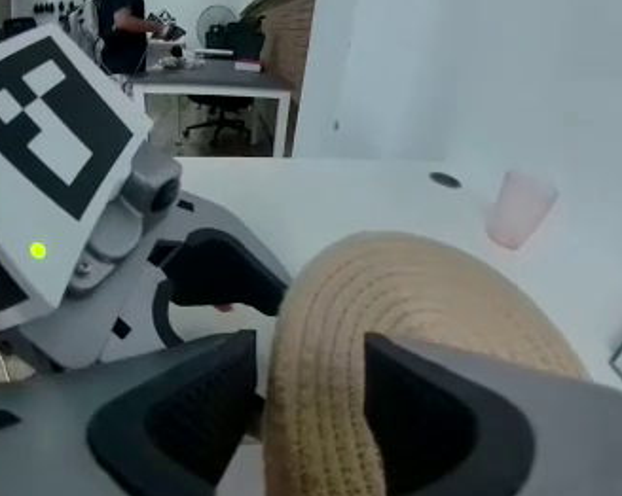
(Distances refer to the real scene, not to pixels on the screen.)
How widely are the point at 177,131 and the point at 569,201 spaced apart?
3.068 m

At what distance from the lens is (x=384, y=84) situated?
2.287 ft

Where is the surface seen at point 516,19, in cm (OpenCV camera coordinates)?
(39.6, -40.8, 35.7)

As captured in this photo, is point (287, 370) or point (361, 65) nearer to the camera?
point (287, 370)

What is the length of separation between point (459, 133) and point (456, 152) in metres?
0.045

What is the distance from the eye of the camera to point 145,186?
3.93 inches

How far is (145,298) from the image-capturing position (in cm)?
10.8

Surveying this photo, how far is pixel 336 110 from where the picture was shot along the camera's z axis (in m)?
0.744

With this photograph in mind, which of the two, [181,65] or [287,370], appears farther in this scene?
[181,65]

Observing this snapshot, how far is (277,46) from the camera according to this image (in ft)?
7.083

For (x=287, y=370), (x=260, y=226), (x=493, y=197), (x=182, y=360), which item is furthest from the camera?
(x=493, y=197)

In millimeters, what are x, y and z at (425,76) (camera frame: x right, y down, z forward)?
(306, -438, 627)

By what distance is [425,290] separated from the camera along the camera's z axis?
15.2 cm

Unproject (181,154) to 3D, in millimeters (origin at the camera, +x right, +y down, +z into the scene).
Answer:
(-1101, -762, 2175)

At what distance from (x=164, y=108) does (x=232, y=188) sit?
12.250 feet

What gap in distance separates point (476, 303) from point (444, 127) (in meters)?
0.600

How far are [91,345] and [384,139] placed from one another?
0.867m

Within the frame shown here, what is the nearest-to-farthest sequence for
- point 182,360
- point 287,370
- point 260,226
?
point 182,360 → point 287,370 → point 260,226

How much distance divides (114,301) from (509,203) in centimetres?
43.7

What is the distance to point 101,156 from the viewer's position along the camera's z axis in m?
0.081

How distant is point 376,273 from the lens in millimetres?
157

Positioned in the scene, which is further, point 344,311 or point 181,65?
point 181,65

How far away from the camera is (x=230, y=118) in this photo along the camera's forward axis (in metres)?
2.672
